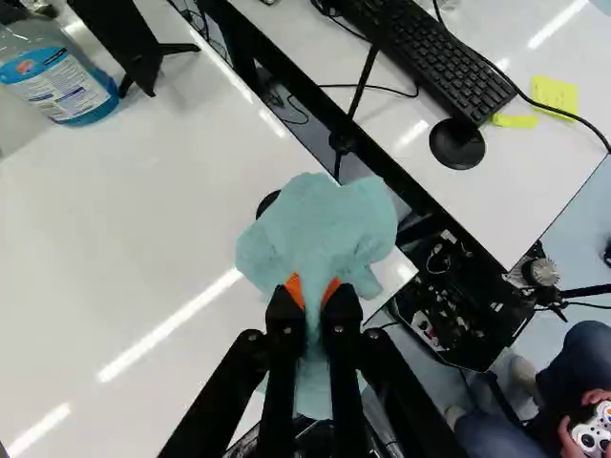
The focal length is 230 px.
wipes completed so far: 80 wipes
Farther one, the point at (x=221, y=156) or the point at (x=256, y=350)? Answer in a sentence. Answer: I think the point at (x=221, y=156).
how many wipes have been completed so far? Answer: 80 wipes have been completed so far.
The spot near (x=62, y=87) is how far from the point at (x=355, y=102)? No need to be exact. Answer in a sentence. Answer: I get 397 mm.
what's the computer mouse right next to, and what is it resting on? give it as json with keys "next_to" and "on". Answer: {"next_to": "keyboard", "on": "white table"}
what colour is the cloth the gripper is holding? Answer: the cloth is a light teal colour.
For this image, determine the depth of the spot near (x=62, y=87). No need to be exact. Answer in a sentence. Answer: The camera is 294 mm from the spot near (x=62, y=87).
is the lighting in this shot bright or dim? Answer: bright, with glare streaks
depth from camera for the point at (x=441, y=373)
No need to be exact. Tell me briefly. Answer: 1014 mm, roughly.
